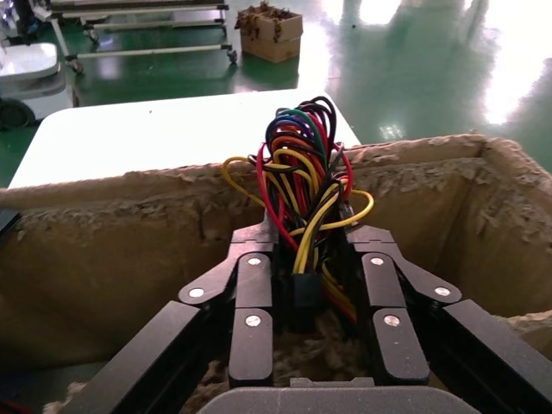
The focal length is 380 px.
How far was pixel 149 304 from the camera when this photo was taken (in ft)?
0.657

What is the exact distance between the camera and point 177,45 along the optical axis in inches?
123.23

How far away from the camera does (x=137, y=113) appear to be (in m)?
0.773

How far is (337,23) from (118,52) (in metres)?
1.989

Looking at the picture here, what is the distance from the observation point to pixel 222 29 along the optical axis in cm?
326.3

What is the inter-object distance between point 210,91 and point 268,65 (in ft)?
1.898

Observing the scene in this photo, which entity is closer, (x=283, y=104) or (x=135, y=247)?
(x=135, y=247)

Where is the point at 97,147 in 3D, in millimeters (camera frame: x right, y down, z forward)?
(-324, -108, 686)

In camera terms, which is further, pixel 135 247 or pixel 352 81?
pixel 352 81

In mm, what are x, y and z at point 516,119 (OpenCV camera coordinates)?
(1503, -548, 2312)

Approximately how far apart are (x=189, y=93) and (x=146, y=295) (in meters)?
2.497

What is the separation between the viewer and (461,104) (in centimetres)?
244.0

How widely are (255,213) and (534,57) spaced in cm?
376.0

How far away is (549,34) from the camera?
343.7cm

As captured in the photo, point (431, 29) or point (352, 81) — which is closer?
point (352, 81)

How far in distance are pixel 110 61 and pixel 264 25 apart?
120.8 centimetres

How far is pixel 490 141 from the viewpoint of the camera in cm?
18.3

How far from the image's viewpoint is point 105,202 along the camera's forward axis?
16.5cm

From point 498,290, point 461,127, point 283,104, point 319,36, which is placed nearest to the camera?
point 498,290

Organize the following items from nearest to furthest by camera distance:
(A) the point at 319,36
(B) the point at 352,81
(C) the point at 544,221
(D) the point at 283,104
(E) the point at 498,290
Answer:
(C) the point at 544,221 < (E) the point at 498,290 < (D) the point at 283,104 < (B) the point at 352,81 < (A) the point at 319,36

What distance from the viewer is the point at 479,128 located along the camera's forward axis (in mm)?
2229

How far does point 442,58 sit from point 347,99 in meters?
1.131

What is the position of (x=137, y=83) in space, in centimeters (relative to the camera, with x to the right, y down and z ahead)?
(-95.7, -85.6, 261.9)
